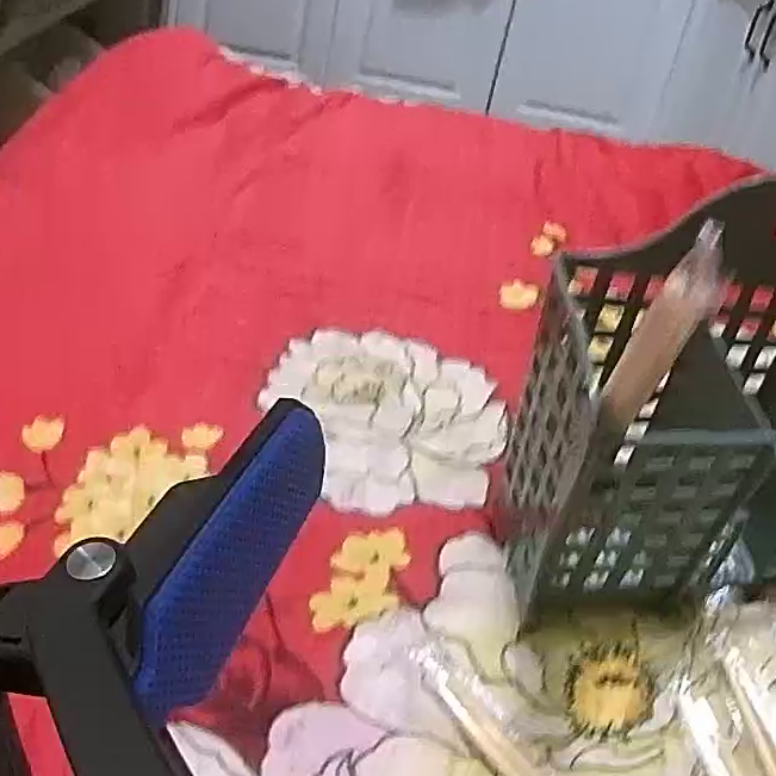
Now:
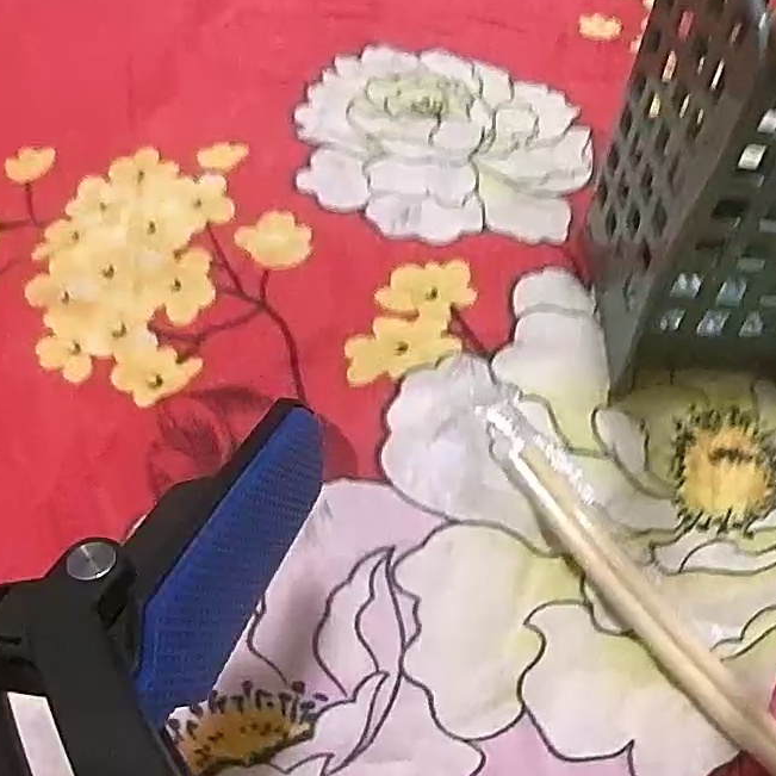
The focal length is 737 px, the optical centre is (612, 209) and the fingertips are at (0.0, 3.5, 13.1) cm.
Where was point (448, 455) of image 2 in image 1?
[390, 685]
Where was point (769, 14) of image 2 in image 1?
[599, 391]
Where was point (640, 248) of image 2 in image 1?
[539, 511]
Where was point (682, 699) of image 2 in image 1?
out of view
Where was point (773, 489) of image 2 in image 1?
[648, 704]
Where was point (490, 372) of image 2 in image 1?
[422, 620]
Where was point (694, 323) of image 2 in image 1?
[582, 578]
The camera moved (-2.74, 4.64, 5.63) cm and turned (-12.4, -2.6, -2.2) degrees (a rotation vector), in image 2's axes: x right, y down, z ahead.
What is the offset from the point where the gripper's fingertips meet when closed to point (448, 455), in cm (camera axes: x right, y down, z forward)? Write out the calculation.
Match in image 1: (390, 685)
Lens distortion: too large to triangulate
Depth by eye: about 17.5 cm
Right of the camera: about -4.1 cm
Down from the camera: about 6.2 cm
Offset = (right, down, depth) - fingertips = (-4.1, 6.2, 17.5) - (0.0, 3.5, 13.1) = (-4.1, 2.7, 4.4) cm
Would the fingertips close on that exact spot? no
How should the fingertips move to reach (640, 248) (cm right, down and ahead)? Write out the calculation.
Match in image 1: (539, 511)
Lens distortion: too large to triangulate
Depth by eye: about 20.2 cm
Right of the camera = (x - centre x) * depth / focal length = (640 - 612) * 20.2 / 737 = 0.8 cm
Down from the camera = (y - centre y) * depth / focal length = (248 - 209) * 20.2 / 737 = 1.1 cm
Offset = (right, down, depth) - fingertips = (0.8, 1.1, 20.2) - (0.0, 3.5, 13.1) = (0.8, -2.4, 7.1) cm
Would the fingertips close on that exact spot? no
